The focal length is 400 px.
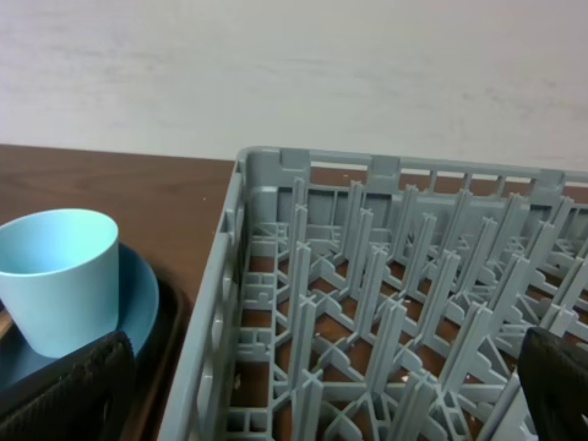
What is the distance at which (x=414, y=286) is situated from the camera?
0.364 meters

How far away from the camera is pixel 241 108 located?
0.576 m

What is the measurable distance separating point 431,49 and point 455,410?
469 millimetres

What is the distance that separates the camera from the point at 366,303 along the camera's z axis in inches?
11.94

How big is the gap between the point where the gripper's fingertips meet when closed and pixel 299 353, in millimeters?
150

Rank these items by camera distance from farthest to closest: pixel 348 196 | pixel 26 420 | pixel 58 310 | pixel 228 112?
pixel 228 112 > pixel 348 196 > pixel 58 310 > pixel 26 420

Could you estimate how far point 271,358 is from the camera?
11.22 inches

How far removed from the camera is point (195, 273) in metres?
0.379

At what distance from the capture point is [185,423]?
0.151m

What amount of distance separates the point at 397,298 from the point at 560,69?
1.514 feet

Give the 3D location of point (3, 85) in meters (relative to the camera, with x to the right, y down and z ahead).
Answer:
(-0.390, -0.182, 0.553)

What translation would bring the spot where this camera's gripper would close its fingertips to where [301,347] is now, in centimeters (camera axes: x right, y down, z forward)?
(0.0, 4.0, 13.9)

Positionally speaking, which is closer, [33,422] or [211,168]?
[33,422]

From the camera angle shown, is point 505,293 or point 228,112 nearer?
point 505,293

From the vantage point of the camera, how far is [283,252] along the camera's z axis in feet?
1.312

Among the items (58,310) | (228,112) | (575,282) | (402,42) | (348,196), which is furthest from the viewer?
(228,112)

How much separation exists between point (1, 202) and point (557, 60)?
29.32 inches

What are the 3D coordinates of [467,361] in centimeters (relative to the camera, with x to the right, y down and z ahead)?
(11.5, 9.3, 25.5)

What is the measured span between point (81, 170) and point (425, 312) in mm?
470

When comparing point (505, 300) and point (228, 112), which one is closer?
point (505, 300)

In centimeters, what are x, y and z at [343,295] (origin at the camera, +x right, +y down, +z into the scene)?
(4.5, 6.7, 35.2)

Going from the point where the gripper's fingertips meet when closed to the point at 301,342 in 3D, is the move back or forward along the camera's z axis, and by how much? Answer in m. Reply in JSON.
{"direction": "forward", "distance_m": 0.137}

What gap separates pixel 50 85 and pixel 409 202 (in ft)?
1.643

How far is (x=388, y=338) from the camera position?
9.49 inches

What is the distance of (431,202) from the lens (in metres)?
0.411

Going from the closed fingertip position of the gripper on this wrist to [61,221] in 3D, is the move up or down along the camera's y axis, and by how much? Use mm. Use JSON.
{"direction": "up", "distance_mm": 34}

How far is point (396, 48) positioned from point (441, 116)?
0.415 ft
